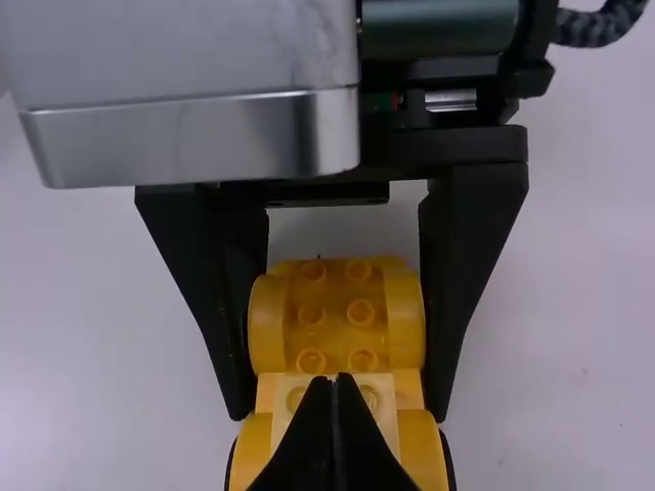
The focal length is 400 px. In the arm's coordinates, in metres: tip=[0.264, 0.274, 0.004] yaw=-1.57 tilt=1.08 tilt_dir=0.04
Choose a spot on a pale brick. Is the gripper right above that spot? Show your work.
Pale brick: at (383, 402)
Spot straight below the gripper: (342, 435)
Offset right in the picture ≈ 0.012 m
Offset up in the picture ≈ 0.001 m
Picture right, in the arm's axes = (cos(yaw), sin(yaw)) = (cos(-1.57), sin(-1.57)) = (0.001, -1.000)
Picture up, in the arm's axes = (-sin(yaw), cos(yaw)) = (1.000, 0.001)
Move = offset right × picture right + offset up × picture up = 0.012 × (0.001, -1.000) + 0.001 × (1.000, 0.001) = (0.001, -0.012) m
Target = tip + move = (0.264, 0.274) + (0.001, -0.012) = (0.265, 0.262) m
Length of the move = √(0.001² + (-0.012)²) = 0.012 m
Lined up (within 0.02 m)? 0.012 < 0.02, so yes
